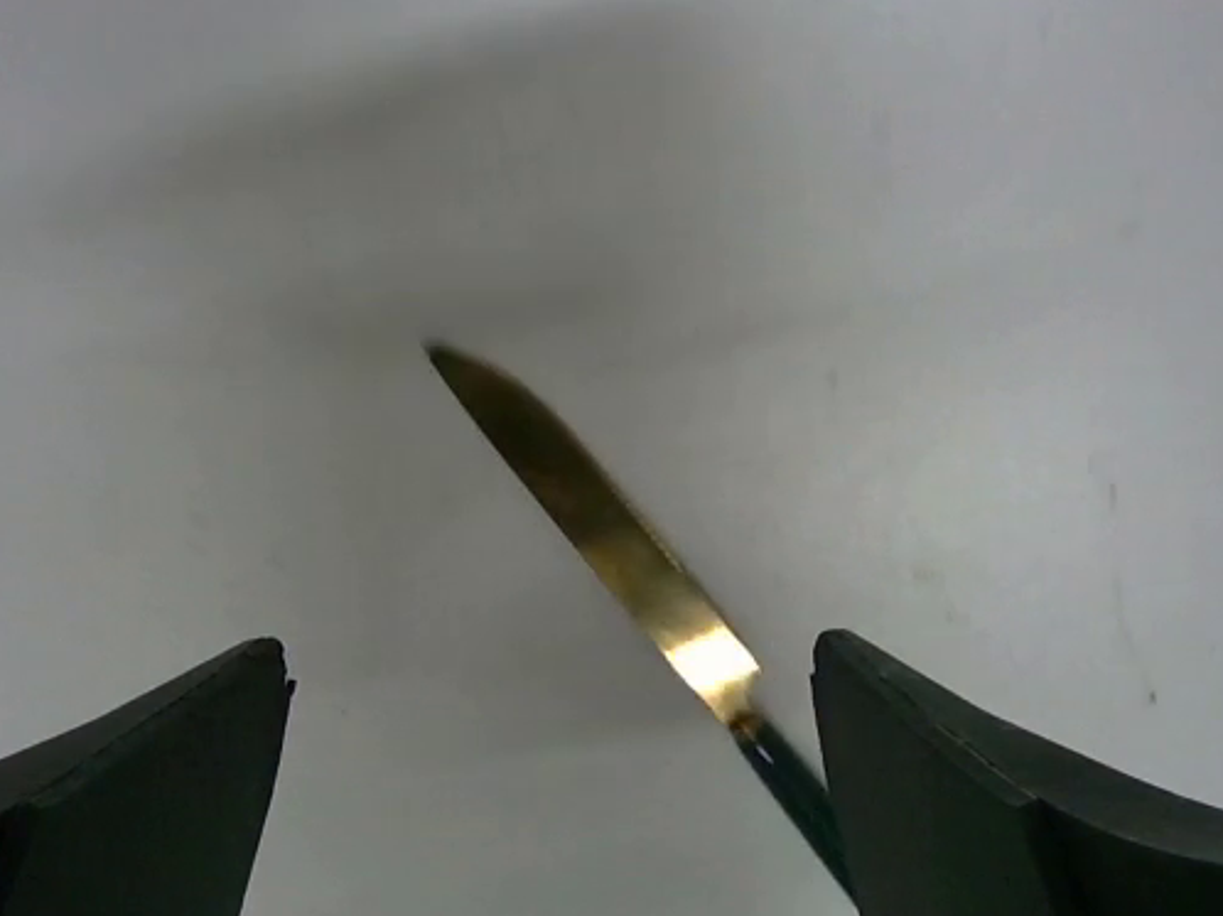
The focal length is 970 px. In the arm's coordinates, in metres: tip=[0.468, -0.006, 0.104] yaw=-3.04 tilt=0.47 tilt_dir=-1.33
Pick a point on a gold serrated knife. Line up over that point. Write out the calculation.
Gold serrated knife: at (622, 548)
Spot straight below the gripper: (581, 494)
Gap right in the picture ≈ 0.009 m
Gap up in the picture ≈ -0.014 m
Picture right, in the arm's axes = (cos(yaw), sin(yaw)) = (cos(-3.04), sin(-3.04)) = (-0.995, -0.101)
Picture up, in the arm's axes = (-sin(yaw), cos(yaw)) = (0.101, -0.995)
Move = gap right * picture right + gap up * picture up = 0.009 * (-0.995, -0.101) + (-0.014) * (0.101, -0.995) = (-0.010, 0.013) m
Target = tip + move = (0.468, -0.006) + (-0.010, 0.013) = (0.458, 0.007) m
Length of the move = sqrt((-0.010)^2 + 0.013^2) = 0.016 m
Lined up already (within 0.02 m)? 0.016 < 0.02, so yes
